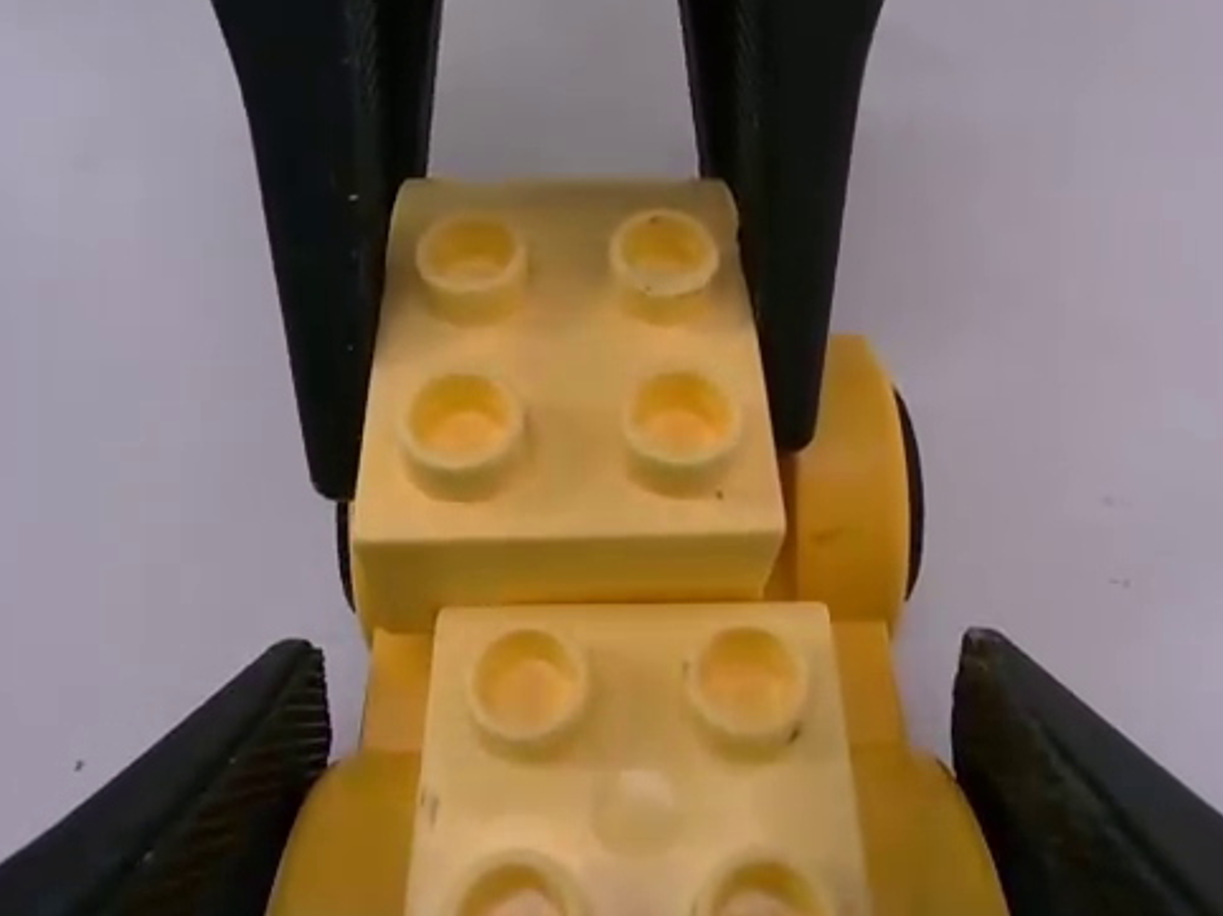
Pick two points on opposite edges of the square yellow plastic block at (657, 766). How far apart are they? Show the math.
Real span ≈ 3.0 cm
Edges: (422, 766), (851, 766)
Span in the image = 851 - 422 = 429 px
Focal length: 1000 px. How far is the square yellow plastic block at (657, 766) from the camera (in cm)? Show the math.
Distance from the camera = focal length * real span / span in the image = 1000 * 3.0 / 429 = 7.0 cm
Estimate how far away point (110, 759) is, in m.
0.108
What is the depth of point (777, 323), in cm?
8.7
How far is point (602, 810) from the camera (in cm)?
6.7
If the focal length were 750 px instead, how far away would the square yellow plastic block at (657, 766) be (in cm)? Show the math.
Distance from the camera = focal length * real span / span in the image = 750 * 3.0 / 429 = 5.2 cm
